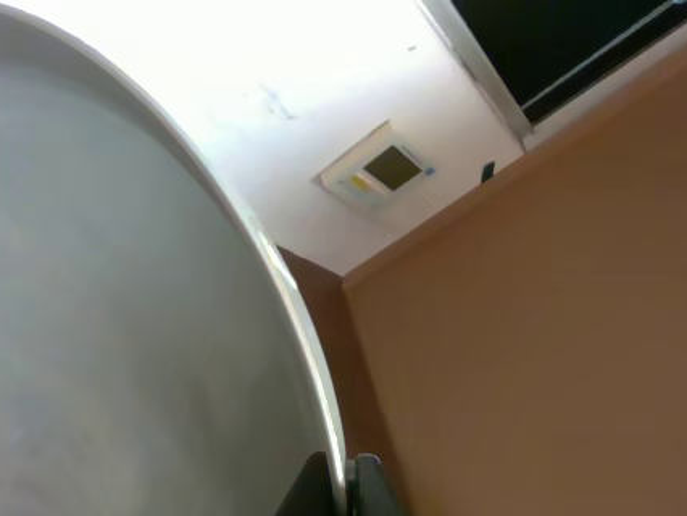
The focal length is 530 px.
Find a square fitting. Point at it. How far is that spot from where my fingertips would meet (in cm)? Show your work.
Where the fingertips would meet: at (339, 480), depth ≈ 9.5 cm
Square fitting: at (383, 166), depth ≈ 72.6 cm
Ahead = object depth - fingertip depth = 72.6 - 9.5 = 63.1 cm
Right of the fingertips ≈ 5.9 cm
Down from the fingertips ≈ -20.3 cm
Straight-line distance = sqrt(ahead^2 + right^2 + down^2) = sqrt(63.1^2 + 5.9^2 + (-20.3)^2) = 66.5 cm
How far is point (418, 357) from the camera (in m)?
0.827
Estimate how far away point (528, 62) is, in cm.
75.8
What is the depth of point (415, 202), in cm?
82.7
